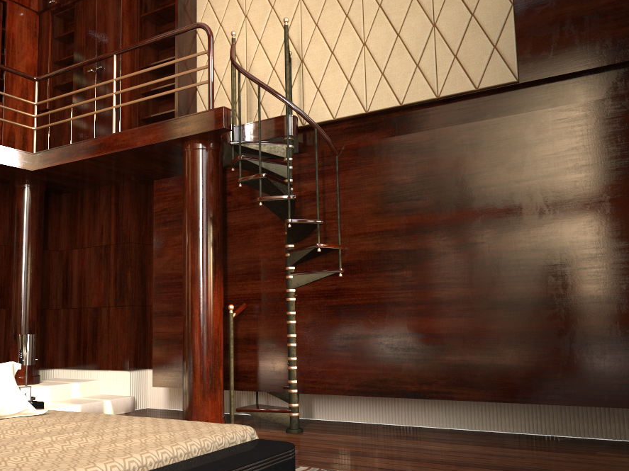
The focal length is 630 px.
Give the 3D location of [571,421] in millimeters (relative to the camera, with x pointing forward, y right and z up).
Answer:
(4168, 1695, -1227)

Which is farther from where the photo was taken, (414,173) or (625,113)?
(414,173)

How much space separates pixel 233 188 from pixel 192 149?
47 centimetres

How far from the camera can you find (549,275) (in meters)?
3.79

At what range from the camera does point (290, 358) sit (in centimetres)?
460

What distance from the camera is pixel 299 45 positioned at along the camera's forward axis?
219 inches

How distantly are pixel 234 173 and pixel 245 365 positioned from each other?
60.5 inches

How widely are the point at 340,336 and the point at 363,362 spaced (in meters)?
0.25

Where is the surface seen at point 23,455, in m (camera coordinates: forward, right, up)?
(1.99, -0.93, -0.70)

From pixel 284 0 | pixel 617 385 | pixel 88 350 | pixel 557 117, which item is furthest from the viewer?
pixel 88 350

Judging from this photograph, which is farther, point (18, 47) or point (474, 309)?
point (18, 47)

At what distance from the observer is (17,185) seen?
589 centimetres

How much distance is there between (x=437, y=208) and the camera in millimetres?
4184

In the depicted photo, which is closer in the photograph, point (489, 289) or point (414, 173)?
point (489, 289)

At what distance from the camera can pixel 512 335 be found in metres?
3.86

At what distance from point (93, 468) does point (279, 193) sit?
118 inches

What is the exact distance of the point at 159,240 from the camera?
542 centimetres

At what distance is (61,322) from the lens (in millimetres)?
6425

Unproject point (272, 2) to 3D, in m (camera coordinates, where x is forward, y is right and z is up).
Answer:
(5.78, -0.38, 2.14)

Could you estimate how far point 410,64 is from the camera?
5.01 m

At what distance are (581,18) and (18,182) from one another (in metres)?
4.99

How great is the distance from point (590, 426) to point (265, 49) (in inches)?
159

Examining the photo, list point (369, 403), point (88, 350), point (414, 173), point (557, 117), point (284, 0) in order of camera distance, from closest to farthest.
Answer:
1. point (557, 117)
2. point (414, 173)
3. point (369, 403)
4. point (284, 0)
5. point (88, 350)
